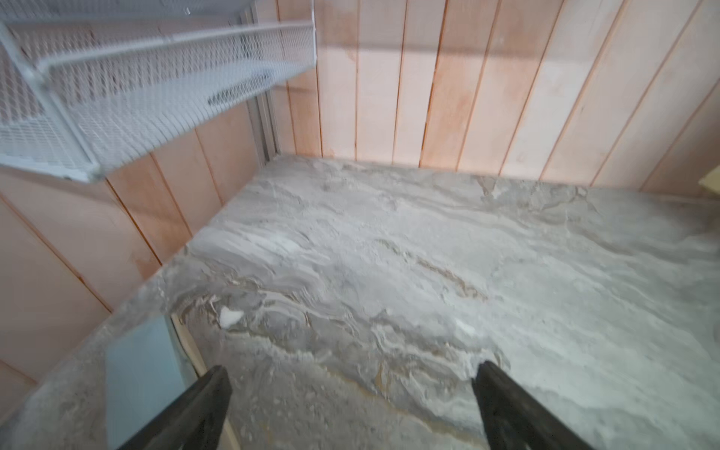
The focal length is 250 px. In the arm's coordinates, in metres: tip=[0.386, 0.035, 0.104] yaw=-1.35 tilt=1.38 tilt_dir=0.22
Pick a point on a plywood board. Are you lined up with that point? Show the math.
Plywood board: at (526, 19)
Where the gripper would land if lowered vertically: (354, 449)
Gap right in the picture: about 0.216 m
Gap up in the picture: about 0.354 m
Picture right, in the arm's axes = (cos(yaw), sin(yaw)) = (cos(-1.35), sin(-1.35)) = (0.219, -0.976)
Picture up, in the arm's axes = (-sin(yaw), cos(yaw)) = (0.976, 0.219)
Move = gap right * picture right + gap up * picture up = 0.216 * (0.219, -0.976) + 0.354 * (0.976, 0.219) = (0.393, -0.133) m
Target = tip + move = (0.386, 0.035) + (0.393, -0.133) = (0.779, -0.098) m
Distance to move = sqrt(0.393^2 + (-0.133)^2) = 0.415 m
Lined up (within 0.02 m)? 0.415 >= 0.02, so no
